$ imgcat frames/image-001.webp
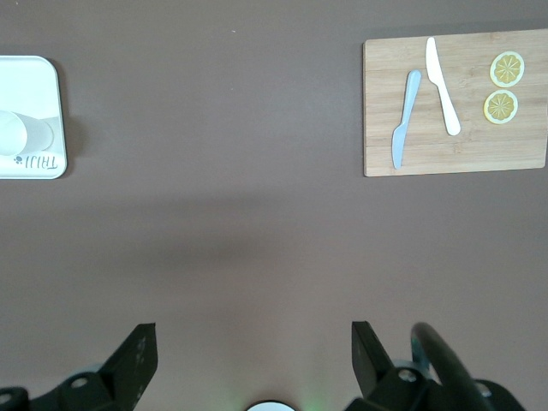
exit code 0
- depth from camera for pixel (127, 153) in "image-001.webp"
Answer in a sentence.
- That's 627 mm.
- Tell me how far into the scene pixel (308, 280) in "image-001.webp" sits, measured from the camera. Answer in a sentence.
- That's 665 mm.
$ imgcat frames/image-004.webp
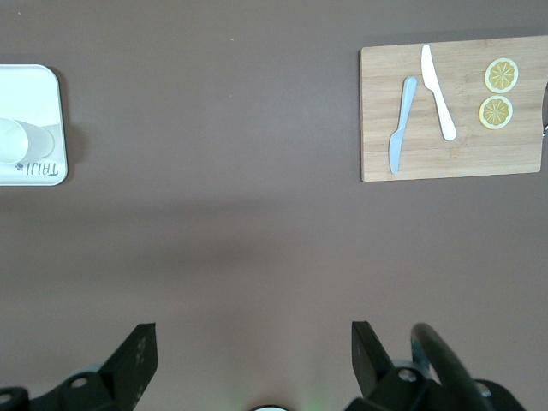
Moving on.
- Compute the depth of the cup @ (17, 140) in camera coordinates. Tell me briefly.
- Depth: 611 mm.
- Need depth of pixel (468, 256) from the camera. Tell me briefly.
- Estimated at 653 mm.
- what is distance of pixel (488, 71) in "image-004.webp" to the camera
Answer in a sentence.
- It's about 590 mm away.
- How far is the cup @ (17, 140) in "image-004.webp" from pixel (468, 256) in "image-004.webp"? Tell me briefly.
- About 892 mm.
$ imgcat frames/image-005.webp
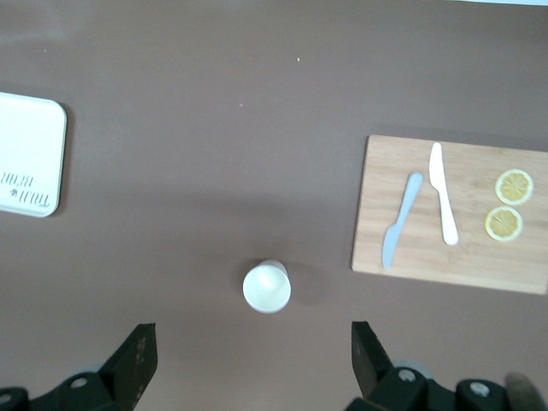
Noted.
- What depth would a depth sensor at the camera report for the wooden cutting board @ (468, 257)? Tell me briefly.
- Maybe 572 mm.
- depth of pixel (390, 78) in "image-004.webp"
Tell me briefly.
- Estimated at 594 mm.
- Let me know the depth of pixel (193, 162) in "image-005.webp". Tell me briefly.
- Approximately 608 mm.
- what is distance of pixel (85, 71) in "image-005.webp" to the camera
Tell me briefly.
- About 611 mm.
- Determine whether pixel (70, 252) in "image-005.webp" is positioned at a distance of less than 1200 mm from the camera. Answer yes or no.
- Yes
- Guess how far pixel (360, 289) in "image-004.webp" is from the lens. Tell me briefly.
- Depth: 668 mm.
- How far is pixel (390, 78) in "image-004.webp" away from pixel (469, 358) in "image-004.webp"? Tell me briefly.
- About 591 mm apart.
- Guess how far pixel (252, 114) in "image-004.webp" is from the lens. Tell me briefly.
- Maybe 616 mm.
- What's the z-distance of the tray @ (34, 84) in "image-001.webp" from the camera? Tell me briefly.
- Roughly 601 mm.
